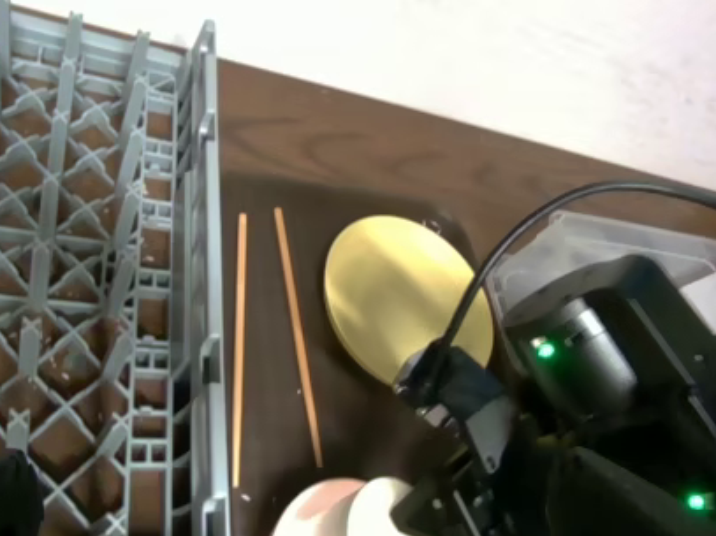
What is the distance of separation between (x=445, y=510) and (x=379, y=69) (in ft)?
1.658

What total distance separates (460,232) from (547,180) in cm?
22.4

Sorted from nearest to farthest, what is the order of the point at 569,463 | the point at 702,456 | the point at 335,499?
1. the point at 569,463
2. the point at 702,456
3. the point at 335,499

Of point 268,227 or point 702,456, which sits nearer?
point 702,456

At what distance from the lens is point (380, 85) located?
69.1cm

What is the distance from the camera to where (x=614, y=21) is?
0.673 meters

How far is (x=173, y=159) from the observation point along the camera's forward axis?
49.4 cm

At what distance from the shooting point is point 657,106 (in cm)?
80.9

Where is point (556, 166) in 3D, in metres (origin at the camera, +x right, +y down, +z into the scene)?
(0.271, -0.141, 0.831)

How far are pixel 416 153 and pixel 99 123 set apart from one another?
0.365m

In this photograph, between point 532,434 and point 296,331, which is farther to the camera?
point 296,331

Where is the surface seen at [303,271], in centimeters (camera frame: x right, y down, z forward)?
(-5.1, 0.3, 52.4)

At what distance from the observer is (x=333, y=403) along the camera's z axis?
475 millimetres

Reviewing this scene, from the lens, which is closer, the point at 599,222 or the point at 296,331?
the point at 296,331

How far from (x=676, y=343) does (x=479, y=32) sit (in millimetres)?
499

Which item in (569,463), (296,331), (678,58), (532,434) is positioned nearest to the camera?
(569,463)

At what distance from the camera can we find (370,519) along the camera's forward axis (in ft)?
1.192

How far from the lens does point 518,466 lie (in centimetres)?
31.8

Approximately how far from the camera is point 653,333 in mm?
242

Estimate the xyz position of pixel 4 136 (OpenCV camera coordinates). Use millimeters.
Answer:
(-284, -107, 428)

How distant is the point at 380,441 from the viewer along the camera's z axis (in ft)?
1.577

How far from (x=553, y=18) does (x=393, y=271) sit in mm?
336

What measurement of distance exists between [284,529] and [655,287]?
263 millimetres
